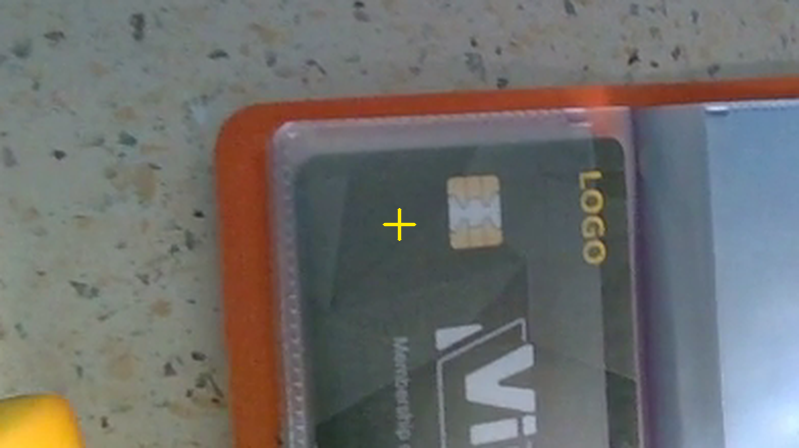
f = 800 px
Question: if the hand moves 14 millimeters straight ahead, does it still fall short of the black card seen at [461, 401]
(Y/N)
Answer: Y

